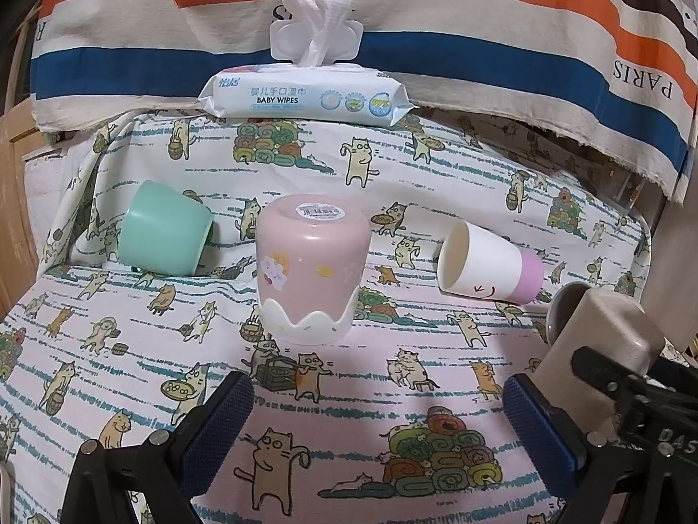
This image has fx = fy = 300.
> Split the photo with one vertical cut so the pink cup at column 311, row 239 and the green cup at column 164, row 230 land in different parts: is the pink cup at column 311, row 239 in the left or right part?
right
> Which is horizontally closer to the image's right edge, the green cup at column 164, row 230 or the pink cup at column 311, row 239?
the pink cup
